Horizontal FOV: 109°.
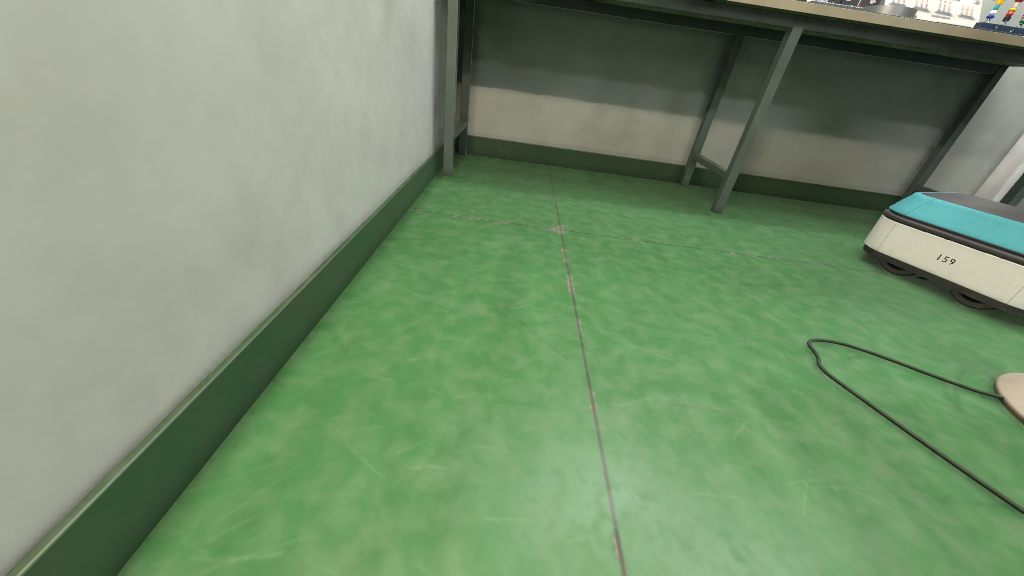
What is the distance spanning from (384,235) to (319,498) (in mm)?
746

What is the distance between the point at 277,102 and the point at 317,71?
0.454ft

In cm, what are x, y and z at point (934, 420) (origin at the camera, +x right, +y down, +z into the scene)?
(82.6, 25.9, 72.6)

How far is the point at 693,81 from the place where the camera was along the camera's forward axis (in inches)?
73.93

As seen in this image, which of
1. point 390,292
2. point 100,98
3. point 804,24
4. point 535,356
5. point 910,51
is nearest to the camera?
point 100,98

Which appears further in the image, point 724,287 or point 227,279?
point 724,287

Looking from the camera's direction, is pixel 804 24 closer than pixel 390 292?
No

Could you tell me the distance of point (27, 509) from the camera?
304mm

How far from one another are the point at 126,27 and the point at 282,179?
260 millimetres

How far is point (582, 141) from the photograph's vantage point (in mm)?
2048

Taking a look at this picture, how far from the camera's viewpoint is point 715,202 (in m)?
1.72

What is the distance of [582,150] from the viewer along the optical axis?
81.62 inches

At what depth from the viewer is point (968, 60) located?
5.695 feet

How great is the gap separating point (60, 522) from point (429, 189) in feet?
4.34

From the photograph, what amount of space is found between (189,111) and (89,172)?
0.13 m

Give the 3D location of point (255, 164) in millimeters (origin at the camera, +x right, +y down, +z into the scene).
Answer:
(-359, -173, 519)

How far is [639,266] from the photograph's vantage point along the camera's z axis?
45.00 inches

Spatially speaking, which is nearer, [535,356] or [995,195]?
[535,356]

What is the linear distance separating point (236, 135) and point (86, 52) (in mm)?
173

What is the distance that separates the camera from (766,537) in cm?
49.3

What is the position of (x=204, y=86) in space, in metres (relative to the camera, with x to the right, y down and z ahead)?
(-0.349, -0.228, 0.421)

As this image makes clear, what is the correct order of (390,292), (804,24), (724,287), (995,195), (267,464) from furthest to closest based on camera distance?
(995,195) → (804,24) → (724,287) → (390,292) → (267,464)

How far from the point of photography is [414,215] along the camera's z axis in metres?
1.26
